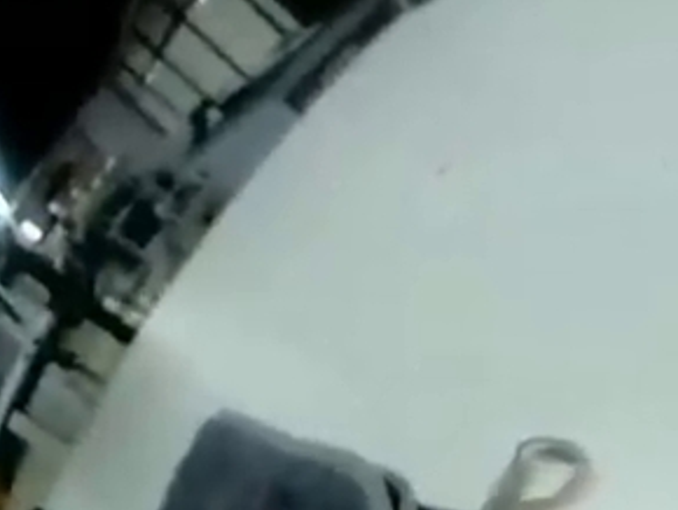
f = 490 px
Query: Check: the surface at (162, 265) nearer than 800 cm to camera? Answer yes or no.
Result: yes
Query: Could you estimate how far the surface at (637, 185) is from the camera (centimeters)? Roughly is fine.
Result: 18 cm
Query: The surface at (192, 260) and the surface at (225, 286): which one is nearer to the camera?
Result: the surface at (225, 286)
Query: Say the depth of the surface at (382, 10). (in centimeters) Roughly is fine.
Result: 239 cm
